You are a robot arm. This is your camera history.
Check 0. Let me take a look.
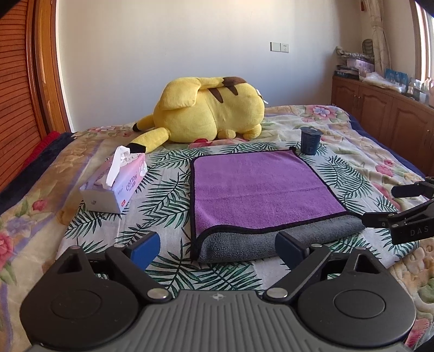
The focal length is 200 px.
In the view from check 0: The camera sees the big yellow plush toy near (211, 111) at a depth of 62.7cm.
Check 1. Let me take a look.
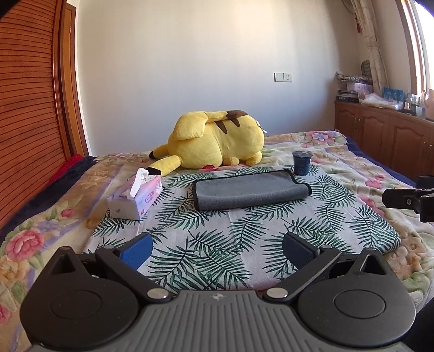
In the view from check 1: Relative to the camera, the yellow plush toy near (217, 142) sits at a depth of 75.8cm.
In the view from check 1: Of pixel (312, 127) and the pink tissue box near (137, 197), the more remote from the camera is pixel (312, 127).
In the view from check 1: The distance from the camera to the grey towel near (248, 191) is 51.2cm.
